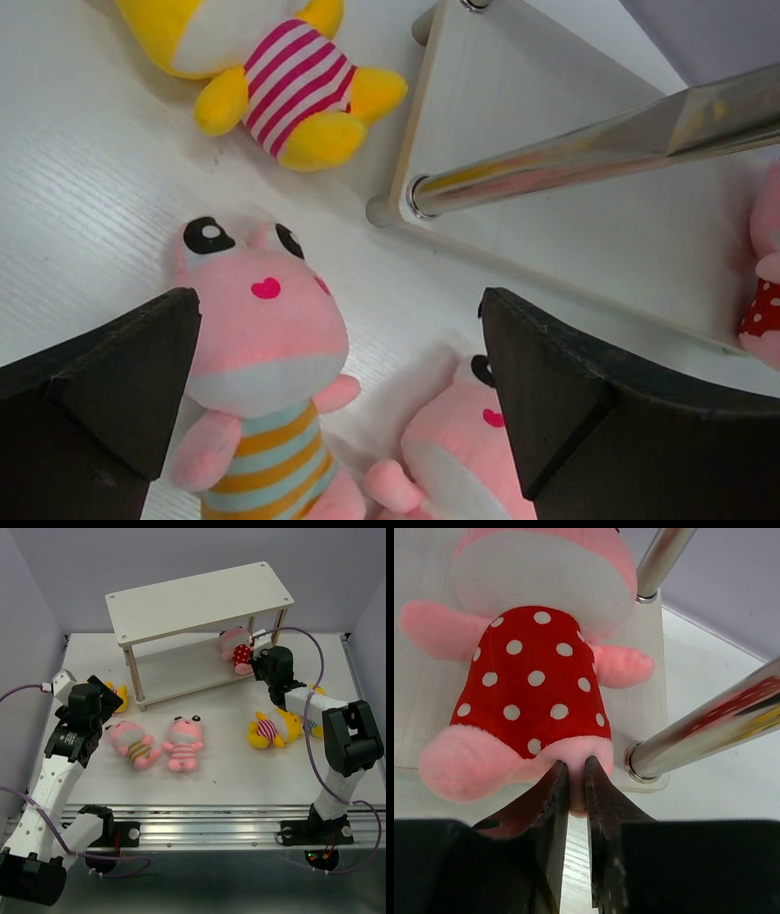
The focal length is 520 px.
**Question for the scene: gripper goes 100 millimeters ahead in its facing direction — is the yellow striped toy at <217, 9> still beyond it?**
Yep

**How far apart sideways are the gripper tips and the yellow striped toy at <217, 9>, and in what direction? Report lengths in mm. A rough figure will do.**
Left by 71 millimeters

